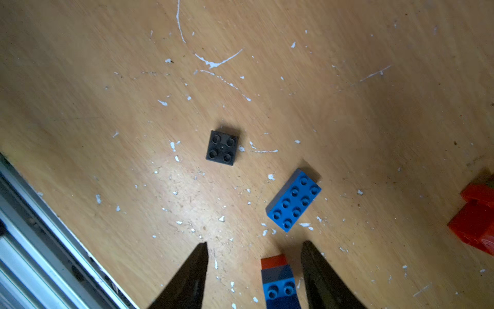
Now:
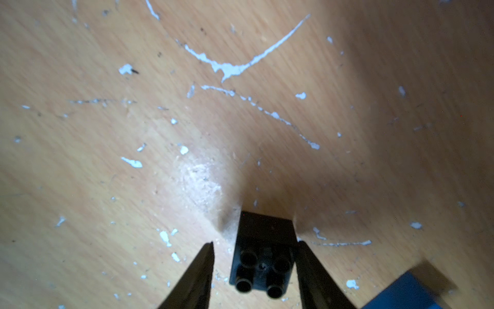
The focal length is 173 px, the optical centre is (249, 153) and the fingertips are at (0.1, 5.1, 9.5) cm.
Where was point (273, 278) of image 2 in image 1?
[226, 153]
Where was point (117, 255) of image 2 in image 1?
[143, 156]
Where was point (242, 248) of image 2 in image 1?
[212, 136]
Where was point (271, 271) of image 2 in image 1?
[226, 149]
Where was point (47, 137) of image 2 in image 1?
[122, 88]
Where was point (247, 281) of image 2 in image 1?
[214, 152]
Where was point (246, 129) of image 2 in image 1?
[218, 90]
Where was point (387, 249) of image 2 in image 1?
[285, 155]
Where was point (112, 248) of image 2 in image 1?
[141, 152]
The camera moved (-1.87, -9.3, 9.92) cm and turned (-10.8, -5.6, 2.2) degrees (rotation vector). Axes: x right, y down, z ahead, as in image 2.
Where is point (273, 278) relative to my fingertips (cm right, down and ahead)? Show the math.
Match in image 1: (226, 153)
Lens distortion: small
Corrected for the turn = (226, 153) rotated by (10.8, 5.6, -2.2) degrees = (242, 121)
Disparity in y = 121 - 278 = -157 px
Pixels from centre = 121 - 153 = -32 px
Depth = (focal length * move down - pixels from centre * move ahead) / disparity = (173 * (-9.3) - (-32) * 9.92) / (-157) = (-1608.9 - (-317.44)) / (-157) = -1291.46 / (-157) = 8.2 cm
Right of the camera: about 1.1 cm
Down from the camera: about 5.5 cm
From the fingertips = (right, down, depth) - fingertips = (1.1, 5.5, 8.2) - (0.1, 5.1, 9.5) = (1.0, 0.4, -1.3) cm
If I closed now, would that point be between the fingertips? yes
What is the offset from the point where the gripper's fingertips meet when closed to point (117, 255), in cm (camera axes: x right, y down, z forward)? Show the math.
Match in image 1: (143, 156)
Lens distortion: small
Corrected for the turn = (143, 156) rotated by (10.8, 5.6, -2.2) degrees = (164, 127)
Disparity in y = 127 - 255 = -128 px
Pixels from centre = 127 - 153 = -26 px
Depth = (focal length * move down - pixels from centre * move ahead) / disparity = (173 * (-9.3) - (-26) * 9.92) / (-128) = (-1608.9 - (-257.92)) / (-128) = -1350.98 / (-128) = 10.6 cm
Right of the camera: about -8.1 cm
Down from the camera: about 5.9 cm
From the fingertips = (right, down, depth) - fingertips = (-8.1, 5.9, 10.6) - (0.1, 5.1, 9.5) = (-8.2, 0.8, 1.1) cm
If I closed now, would that point be between the fingertips? no
